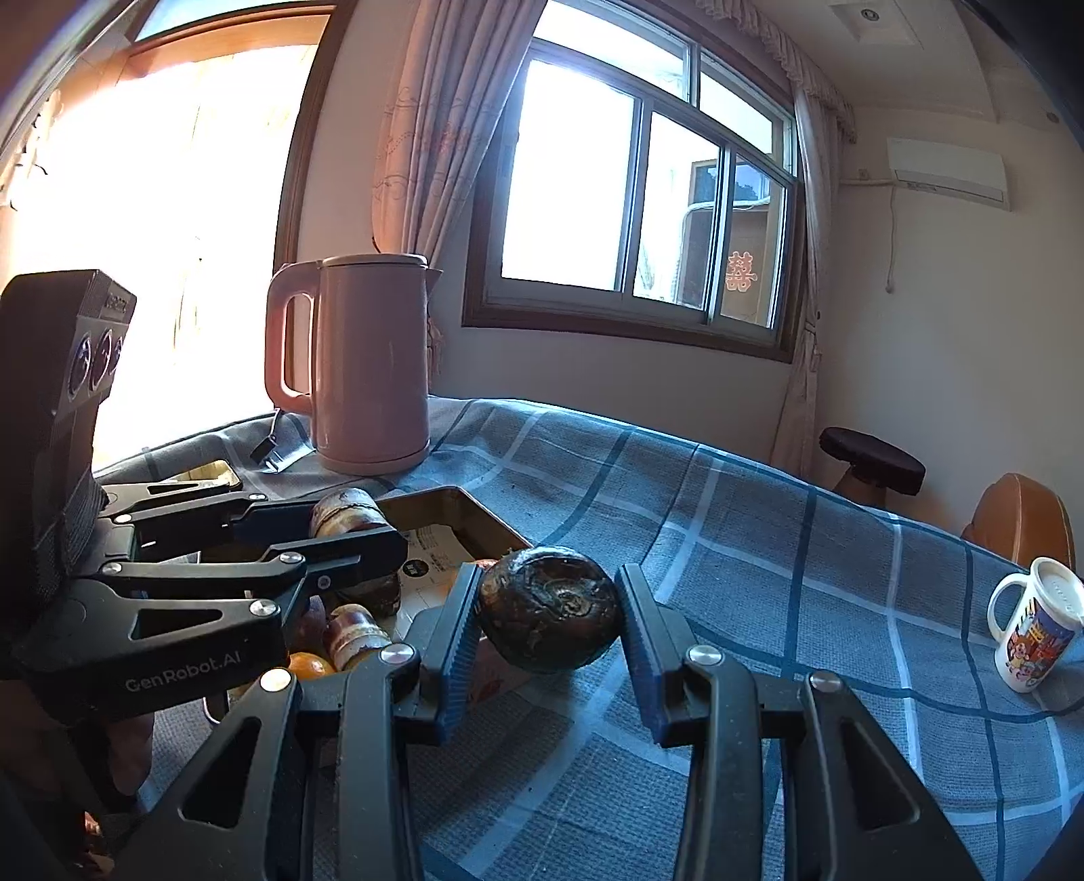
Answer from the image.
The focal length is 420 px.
The camera defines the axes x right, y down, z forward. What's the position of the pink kettle relative to it in mm?
(-185, -63, 398)
xyz of the lid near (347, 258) relative to the camera, in mm, axes x right, y down, z forward.
(-193, -203, 335)
